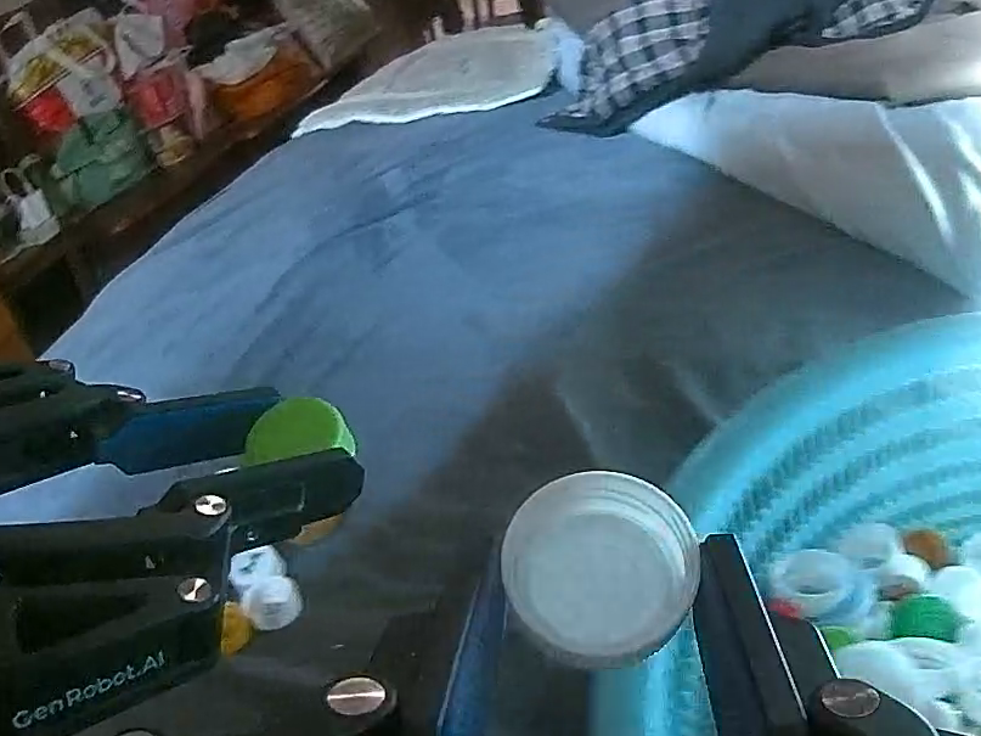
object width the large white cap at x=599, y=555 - 3.0 centimeters
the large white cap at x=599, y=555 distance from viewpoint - 11.0 centimeters
